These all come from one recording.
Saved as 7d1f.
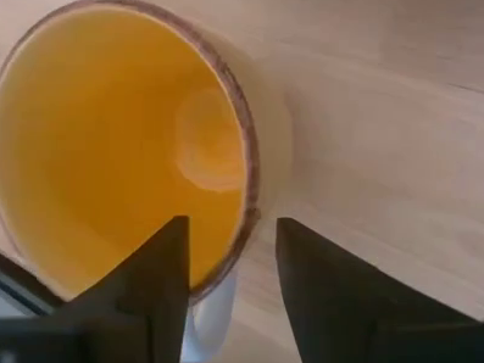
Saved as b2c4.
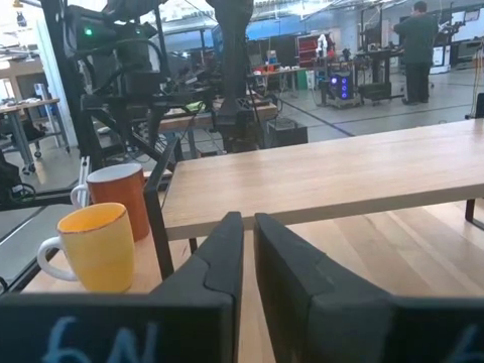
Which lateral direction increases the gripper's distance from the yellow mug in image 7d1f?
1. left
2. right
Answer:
2
